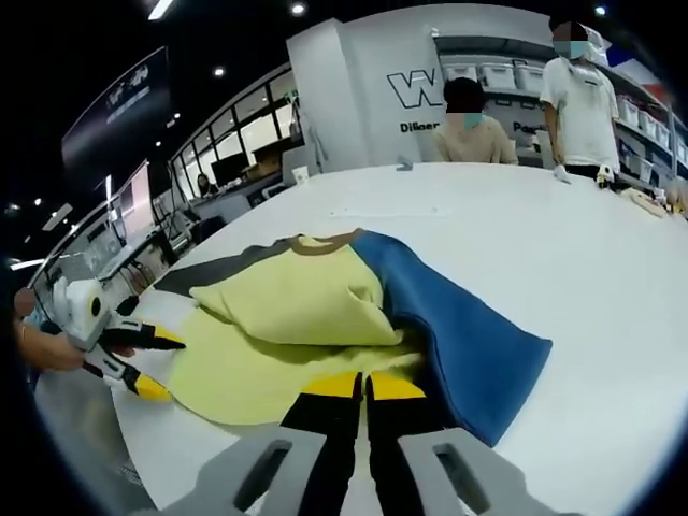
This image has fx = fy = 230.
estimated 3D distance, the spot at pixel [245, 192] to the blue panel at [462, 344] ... 2.340 metres
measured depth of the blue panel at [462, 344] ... 0.168 metres
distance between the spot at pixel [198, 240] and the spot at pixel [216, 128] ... 3.250 metres
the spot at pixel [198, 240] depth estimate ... 2.222 metres
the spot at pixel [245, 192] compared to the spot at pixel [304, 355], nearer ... The spot at pixel [304, 355]
